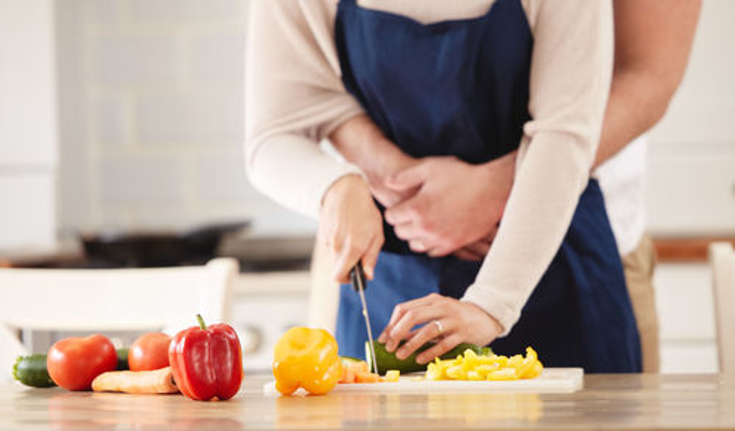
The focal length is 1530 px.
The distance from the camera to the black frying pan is 334 cm.
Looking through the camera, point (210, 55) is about 420 cm away.
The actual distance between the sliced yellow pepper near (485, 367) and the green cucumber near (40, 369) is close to 57 cm.
